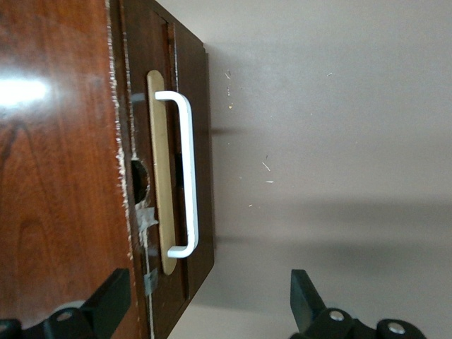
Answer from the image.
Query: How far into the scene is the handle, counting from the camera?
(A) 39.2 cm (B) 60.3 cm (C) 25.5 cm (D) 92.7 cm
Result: (C)
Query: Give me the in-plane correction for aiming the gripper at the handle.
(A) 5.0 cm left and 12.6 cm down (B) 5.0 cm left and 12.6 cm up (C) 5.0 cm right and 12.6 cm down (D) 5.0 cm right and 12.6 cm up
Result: (B)
